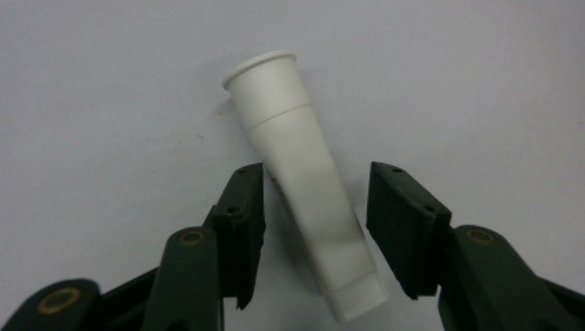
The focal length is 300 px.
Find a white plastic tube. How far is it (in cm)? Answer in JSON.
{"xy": [262, 83], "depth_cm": 10.2}
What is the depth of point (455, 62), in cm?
12.8
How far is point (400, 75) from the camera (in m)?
0.126
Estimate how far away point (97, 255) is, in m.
0.115
